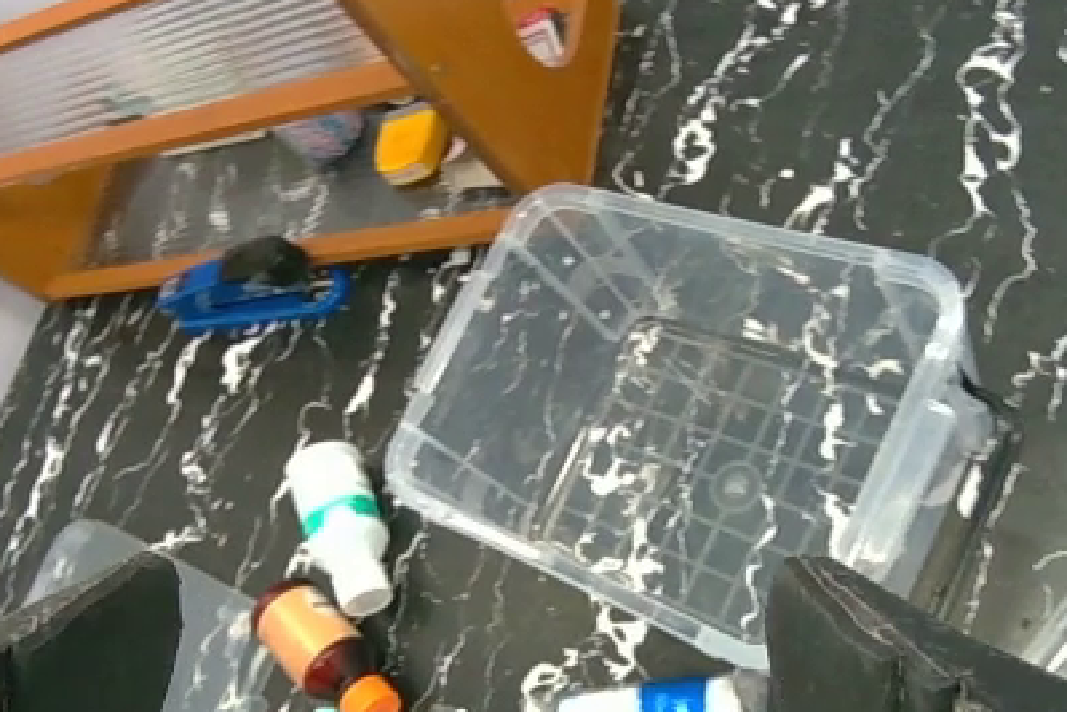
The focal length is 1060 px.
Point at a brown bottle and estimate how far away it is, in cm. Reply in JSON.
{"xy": [303, 630], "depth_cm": 56.9}
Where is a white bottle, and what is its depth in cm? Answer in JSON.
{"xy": [332, 496], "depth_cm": 59.4}
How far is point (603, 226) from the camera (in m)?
0.487
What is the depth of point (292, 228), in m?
0.761
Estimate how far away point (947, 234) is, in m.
0.515
